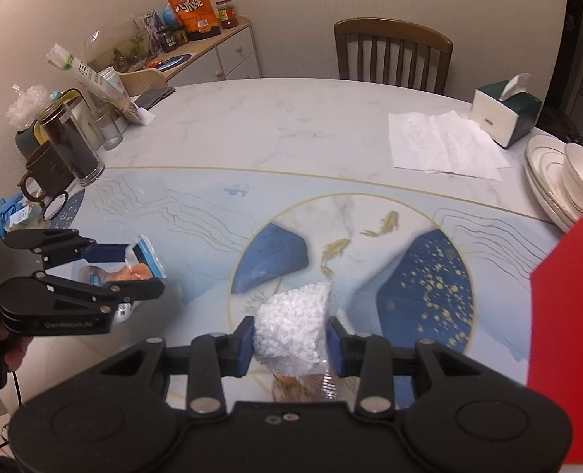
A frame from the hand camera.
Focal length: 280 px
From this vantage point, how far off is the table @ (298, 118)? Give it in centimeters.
46.1 cm
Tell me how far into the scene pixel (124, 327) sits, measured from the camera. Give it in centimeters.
27.5 cm
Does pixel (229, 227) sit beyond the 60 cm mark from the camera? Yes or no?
No
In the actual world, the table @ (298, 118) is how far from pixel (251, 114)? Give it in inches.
3.6 in
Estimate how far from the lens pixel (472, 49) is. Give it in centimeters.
79.0 cm
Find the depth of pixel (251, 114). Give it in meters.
0.491 m
